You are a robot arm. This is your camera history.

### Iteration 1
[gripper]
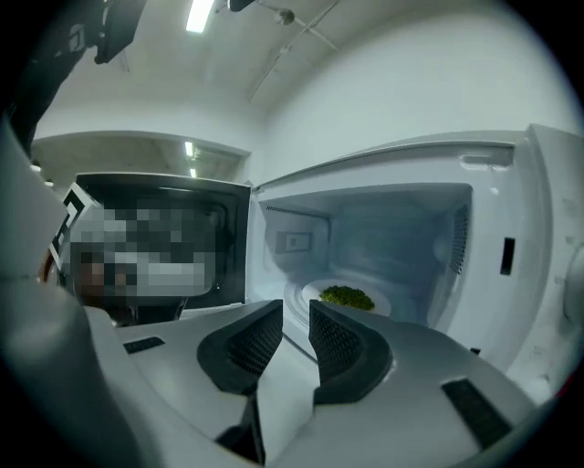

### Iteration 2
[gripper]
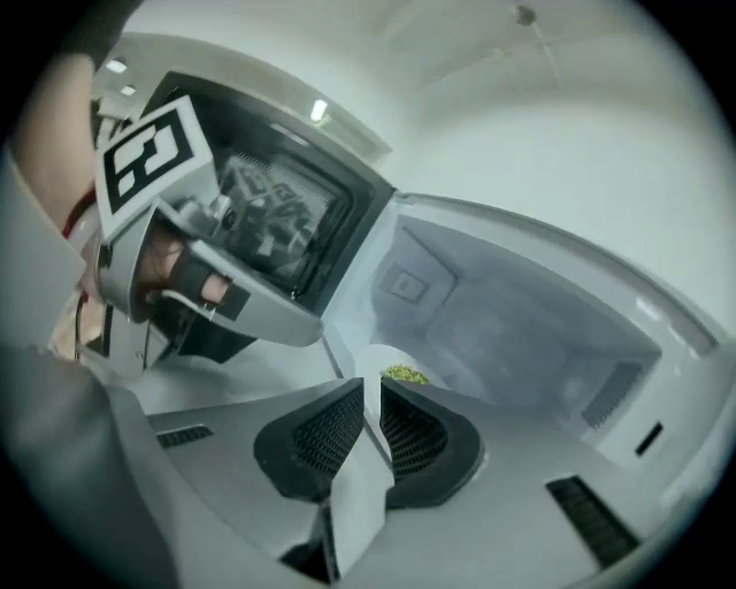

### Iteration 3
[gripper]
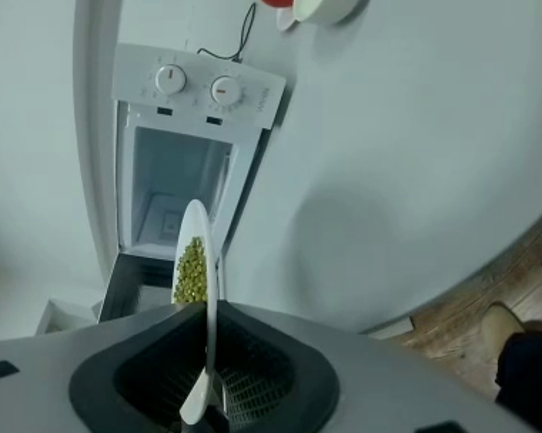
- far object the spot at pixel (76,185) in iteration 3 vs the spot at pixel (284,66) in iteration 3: the spot at pixel (76,185) in iteration 3
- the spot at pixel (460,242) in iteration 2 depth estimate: 0.154 m
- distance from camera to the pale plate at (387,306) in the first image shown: 0.191 m
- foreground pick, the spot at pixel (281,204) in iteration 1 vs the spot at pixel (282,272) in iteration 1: the spot at pixel (281,204) in iteration 1
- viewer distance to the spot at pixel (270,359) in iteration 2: 0.192 m
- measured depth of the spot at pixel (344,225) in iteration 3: 0.195 m
